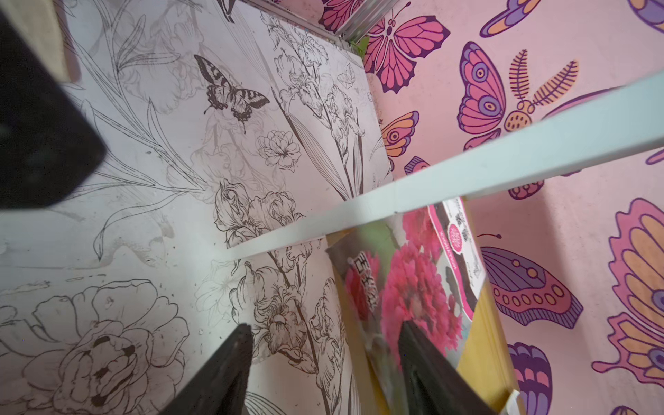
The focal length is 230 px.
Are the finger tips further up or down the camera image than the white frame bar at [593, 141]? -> down
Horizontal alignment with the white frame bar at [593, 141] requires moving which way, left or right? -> right
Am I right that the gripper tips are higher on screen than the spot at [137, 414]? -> yes
